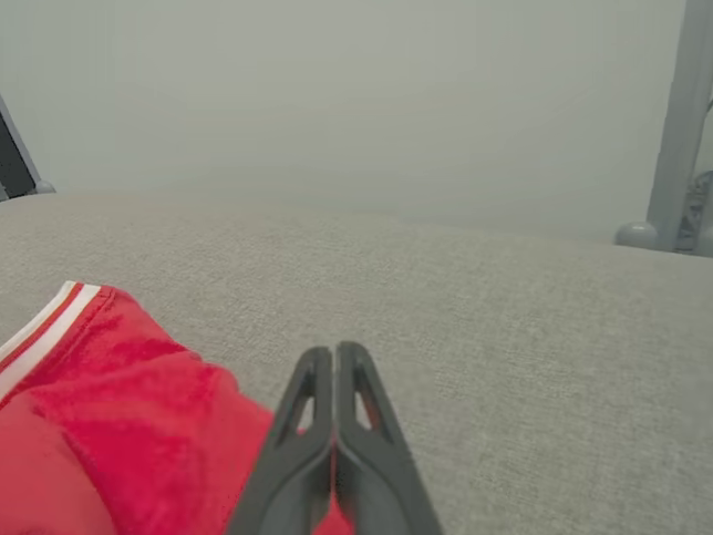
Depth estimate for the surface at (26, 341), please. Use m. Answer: Approximately 0.225 m.
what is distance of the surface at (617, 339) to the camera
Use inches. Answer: Approximately 9.9 in.
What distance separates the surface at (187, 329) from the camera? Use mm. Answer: Approximately 290 mm.
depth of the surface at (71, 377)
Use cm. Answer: Approximately 21.7 cm.
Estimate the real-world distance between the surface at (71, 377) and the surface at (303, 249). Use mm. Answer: Approximately 178 mm.
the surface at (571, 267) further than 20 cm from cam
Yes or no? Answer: Yes.
